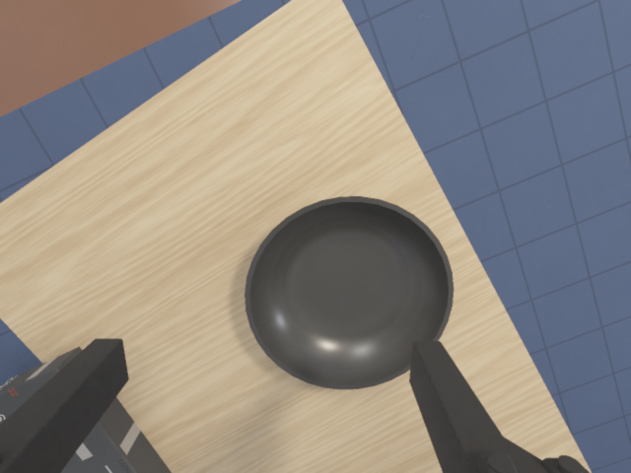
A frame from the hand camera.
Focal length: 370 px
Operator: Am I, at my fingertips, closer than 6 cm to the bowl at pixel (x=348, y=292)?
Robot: no
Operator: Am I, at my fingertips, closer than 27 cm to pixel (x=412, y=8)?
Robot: yes
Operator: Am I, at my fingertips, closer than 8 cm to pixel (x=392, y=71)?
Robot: no
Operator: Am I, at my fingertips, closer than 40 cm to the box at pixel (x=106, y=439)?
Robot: yes
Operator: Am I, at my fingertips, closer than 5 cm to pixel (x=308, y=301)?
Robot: no
